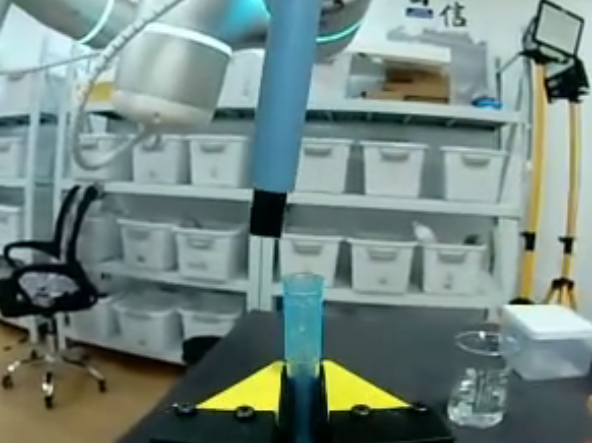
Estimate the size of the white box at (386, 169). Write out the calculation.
Actual size ≈ 24.8 cm
Edge pixels: (366, 168), (422, 171)
Size in pixels = √((422 − 366)² + (171 − 168)²) = 56 px
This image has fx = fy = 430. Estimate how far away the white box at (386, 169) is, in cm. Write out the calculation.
Depth = focal length × actual size / size in pixels = 430 × 24.8 / 56 = 190.4 cm
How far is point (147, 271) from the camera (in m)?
1.979
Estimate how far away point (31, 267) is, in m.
1.453
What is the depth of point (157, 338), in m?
1.953
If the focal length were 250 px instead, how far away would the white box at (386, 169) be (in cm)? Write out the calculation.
Depth = focal length × actual size / size in pixels = 250 × 24.8 / 56 = 110.7 cm
